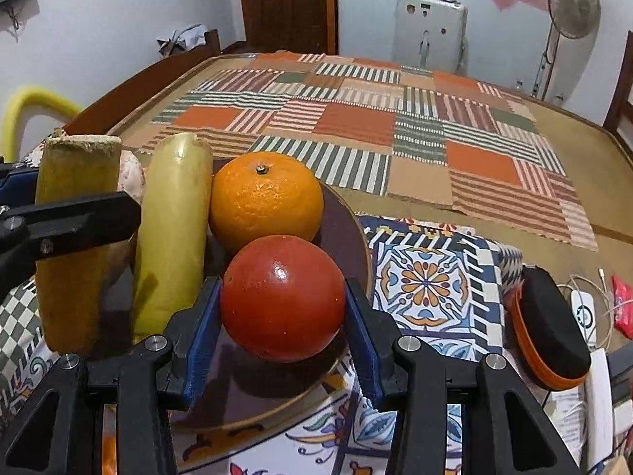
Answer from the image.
**Question:** Can you estimate how wide the tomato actually is?
1: 2 cm
2: 4 cm
**Answer:** 2

